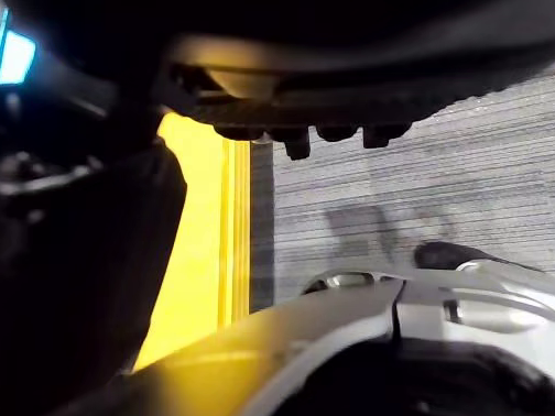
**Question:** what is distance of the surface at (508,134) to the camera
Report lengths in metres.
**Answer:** 0.529 metres from the camera.

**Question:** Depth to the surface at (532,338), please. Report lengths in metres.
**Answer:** About 0.069 metres from the camera.

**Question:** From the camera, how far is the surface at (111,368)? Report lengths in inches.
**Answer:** I'd estimate 2.5 inches.

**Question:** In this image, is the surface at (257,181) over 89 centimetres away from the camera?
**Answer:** no

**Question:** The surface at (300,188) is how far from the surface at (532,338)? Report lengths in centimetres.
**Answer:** Roughly 58.3 centimetres.

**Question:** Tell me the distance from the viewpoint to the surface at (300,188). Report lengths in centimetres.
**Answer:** Its depth is about 64.9 centimetres.

